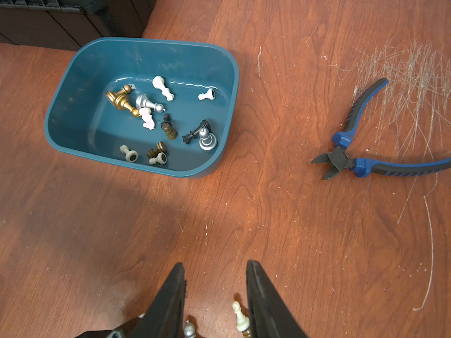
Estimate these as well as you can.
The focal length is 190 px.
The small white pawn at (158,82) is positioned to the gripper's left.
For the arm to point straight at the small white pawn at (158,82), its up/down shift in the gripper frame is 6.5 cm up.
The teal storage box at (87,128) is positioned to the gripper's left.
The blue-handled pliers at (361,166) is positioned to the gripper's right.
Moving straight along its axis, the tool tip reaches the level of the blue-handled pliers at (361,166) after 13.3 cm.
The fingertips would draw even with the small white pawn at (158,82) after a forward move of 25.7 cm.
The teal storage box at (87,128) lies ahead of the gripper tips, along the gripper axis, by 23.2 cm.
